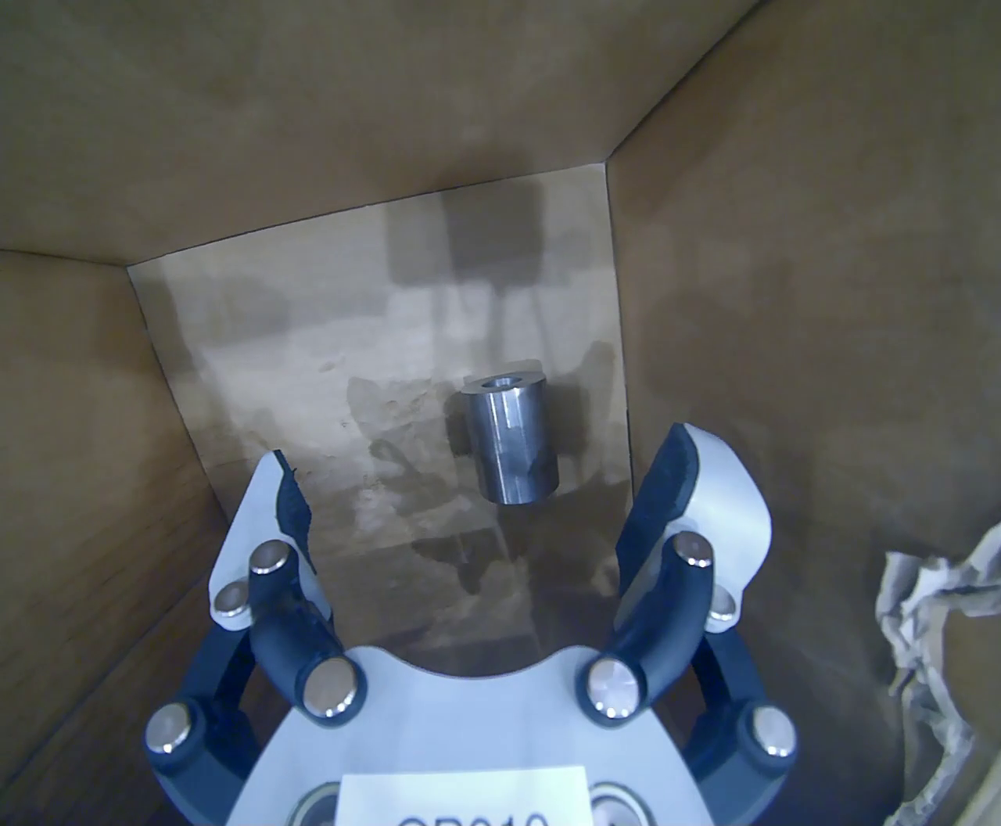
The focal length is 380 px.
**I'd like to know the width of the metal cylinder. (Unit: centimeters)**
3.4 cm.

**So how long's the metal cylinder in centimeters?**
5.9 cm.

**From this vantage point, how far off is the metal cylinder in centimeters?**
15.9 cm.

